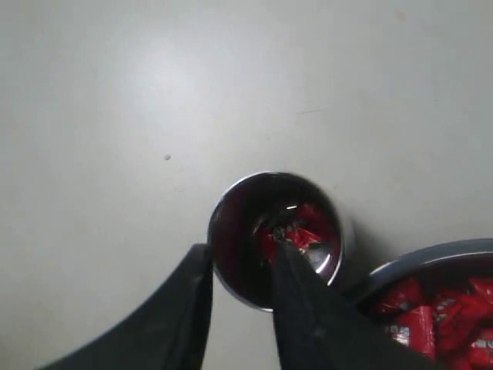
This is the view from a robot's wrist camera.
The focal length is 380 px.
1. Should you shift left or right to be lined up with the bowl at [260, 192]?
right
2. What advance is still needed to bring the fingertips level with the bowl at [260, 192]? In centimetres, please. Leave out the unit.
8.9
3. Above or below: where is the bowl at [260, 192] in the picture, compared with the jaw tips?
above
